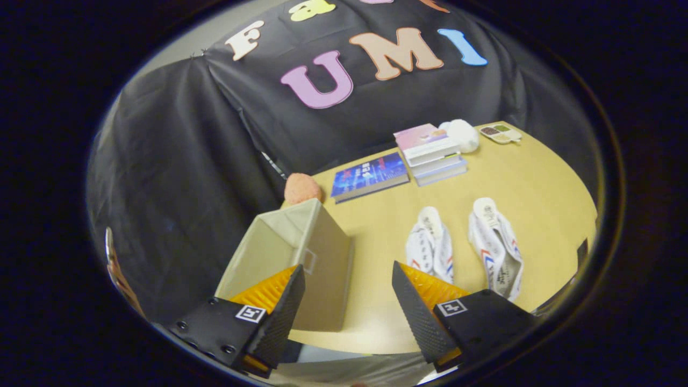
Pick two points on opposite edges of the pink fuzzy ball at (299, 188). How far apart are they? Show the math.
Physical size ≈ 13.8 cm
Opposite edges: (284, 190), (320, 186)
Size in the image = √((320 - 284)² + (190 - 186)²) = 36 px
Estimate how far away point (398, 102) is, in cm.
67.7
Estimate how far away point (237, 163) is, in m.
0.750
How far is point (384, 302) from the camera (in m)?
0.267
